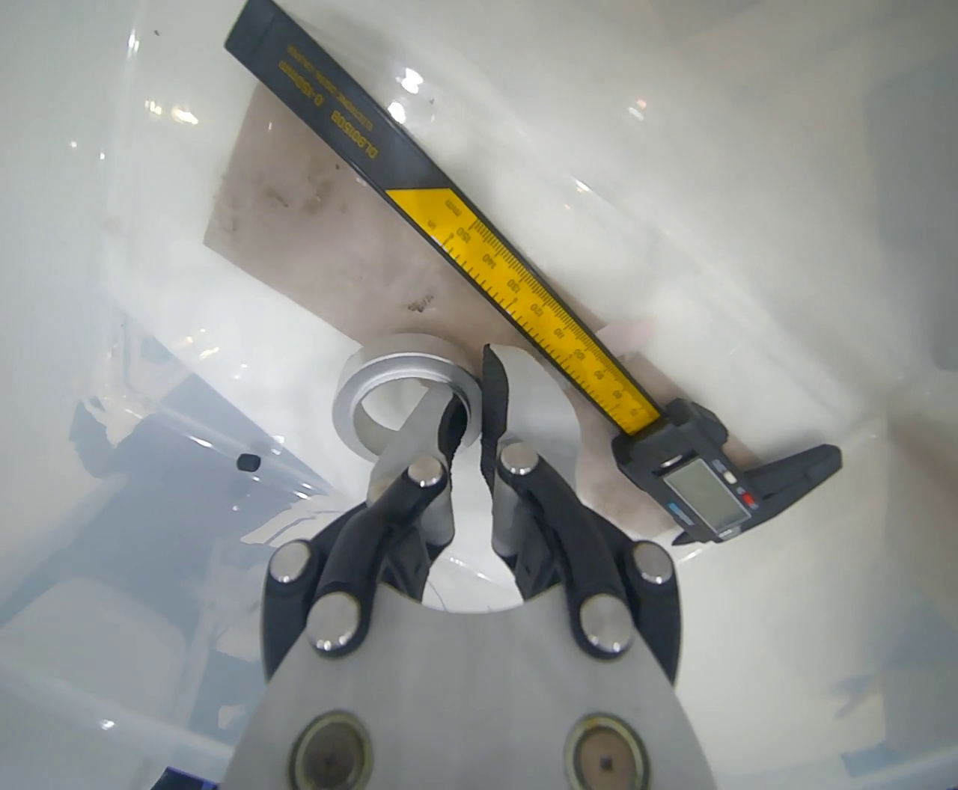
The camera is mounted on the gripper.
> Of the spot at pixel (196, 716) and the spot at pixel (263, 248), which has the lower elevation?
the spot at pixel (263, 248)
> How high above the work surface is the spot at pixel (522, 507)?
5.4 centimeters
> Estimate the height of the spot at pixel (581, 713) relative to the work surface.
9.0 centimeters
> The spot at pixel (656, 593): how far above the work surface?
7.1 centimeters
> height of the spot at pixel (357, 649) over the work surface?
8.4 centimeters
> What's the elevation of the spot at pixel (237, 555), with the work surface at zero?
3.2 centimeters
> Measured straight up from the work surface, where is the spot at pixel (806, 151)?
0.0 centimeters
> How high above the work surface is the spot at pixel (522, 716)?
9.1 centimeters
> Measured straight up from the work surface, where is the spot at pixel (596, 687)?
8.7 centimeters
